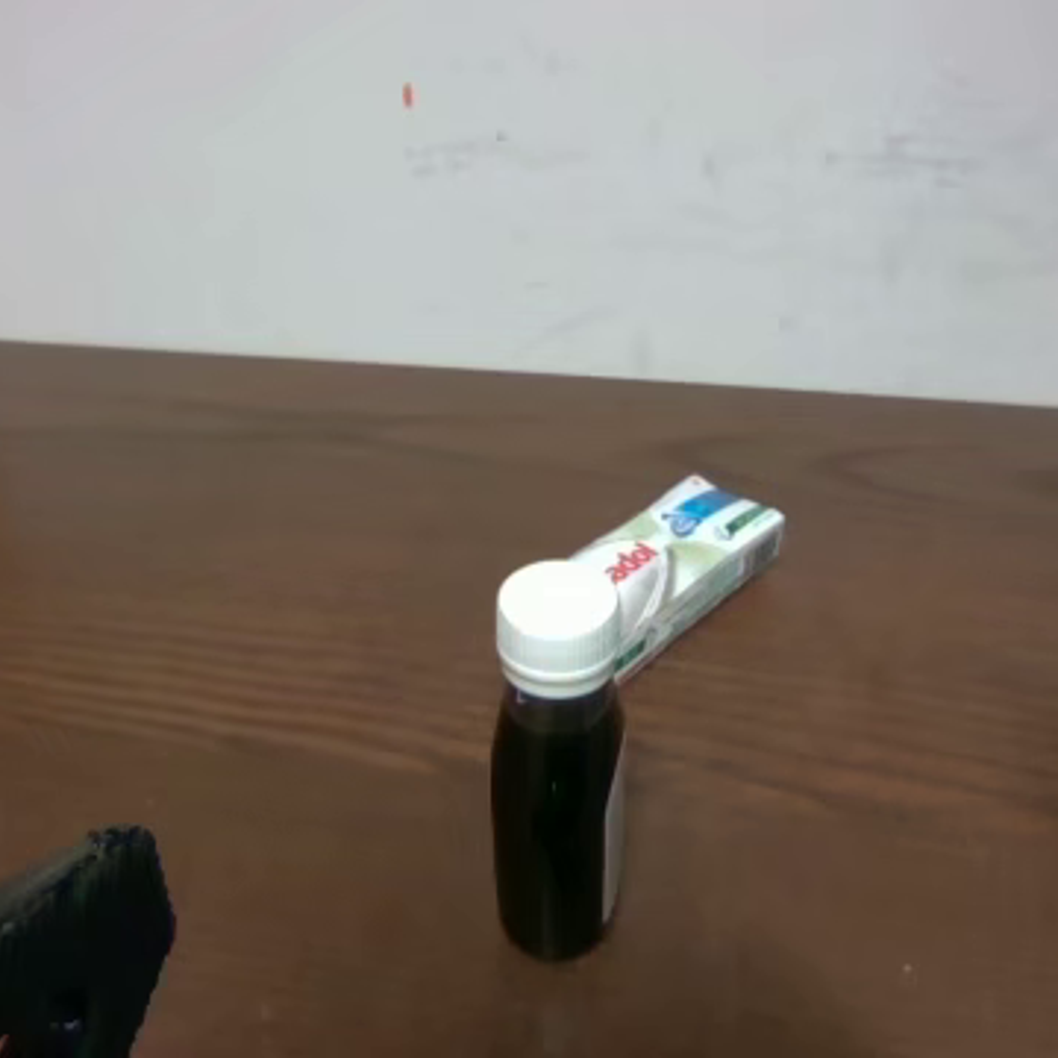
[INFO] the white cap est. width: 0.029 m
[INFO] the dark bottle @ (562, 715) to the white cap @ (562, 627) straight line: 0.023 m
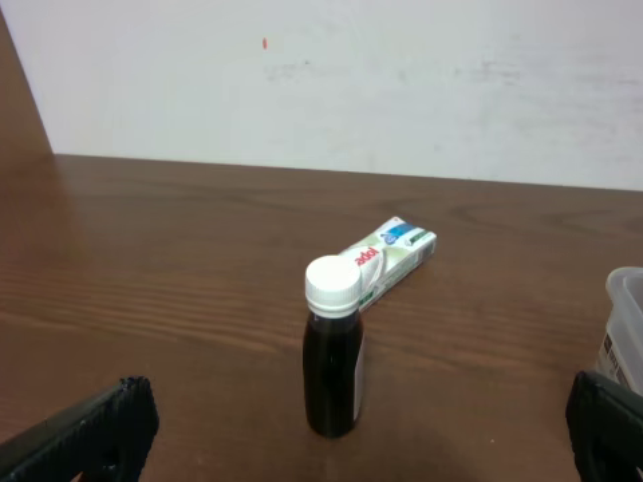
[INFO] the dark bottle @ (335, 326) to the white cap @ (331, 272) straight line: 0.029 m
